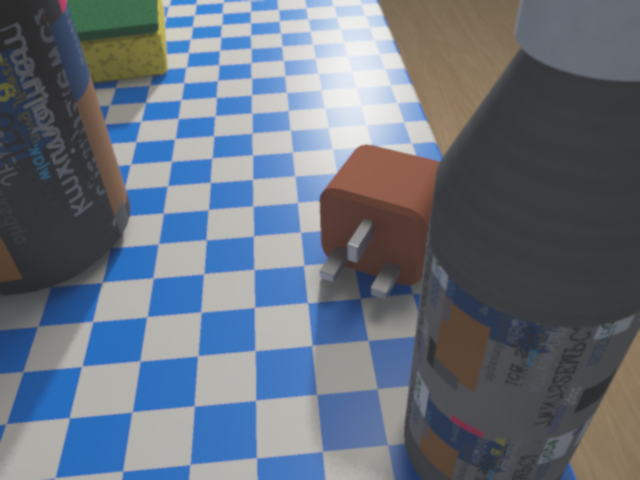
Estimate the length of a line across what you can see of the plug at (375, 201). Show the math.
Actual span ~ 5.2 cm
Opposite edges: (365, 272), (383, 147)
Apparent span = sqrt((383 - 365)**2 + (272 - 147)**2) = 126 px
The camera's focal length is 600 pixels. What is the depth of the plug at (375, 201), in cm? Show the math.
Distance from the camera = focal length * actual span / apparent span = 600 * 5.2 / 126 = 24.8 cm
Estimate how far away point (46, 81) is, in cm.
20.6
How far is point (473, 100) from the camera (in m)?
2.063
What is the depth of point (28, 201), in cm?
21.9
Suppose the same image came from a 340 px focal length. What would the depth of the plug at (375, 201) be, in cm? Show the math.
Distance from the camera = focal length * actual span / apparent span = 340 * 5.2 / 126 = 14.0 cm
